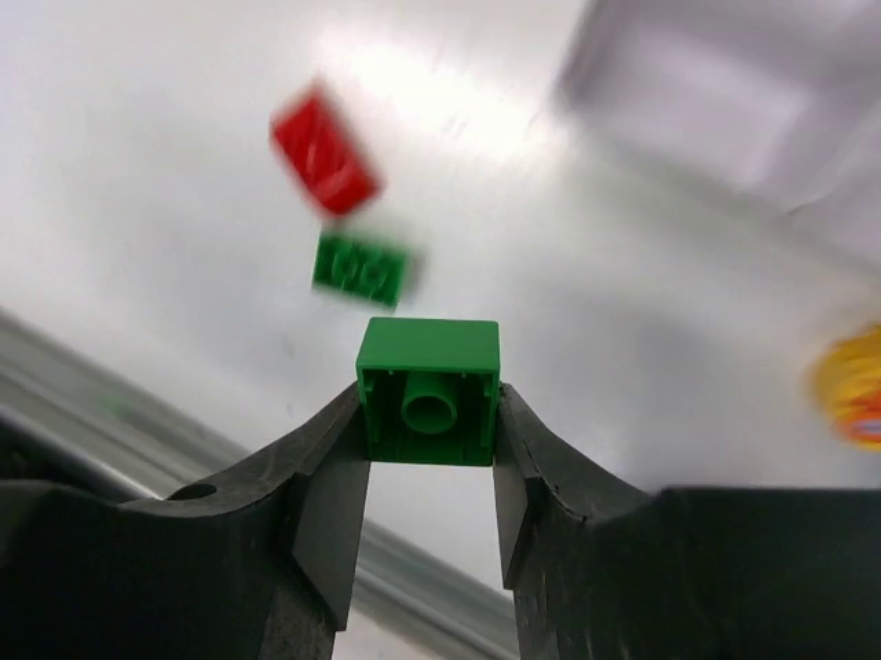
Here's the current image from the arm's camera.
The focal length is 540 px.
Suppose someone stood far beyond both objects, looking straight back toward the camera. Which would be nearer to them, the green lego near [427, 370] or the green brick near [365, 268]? the green brick
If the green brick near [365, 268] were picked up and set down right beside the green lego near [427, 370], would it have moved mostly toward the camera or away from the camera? toward the camera
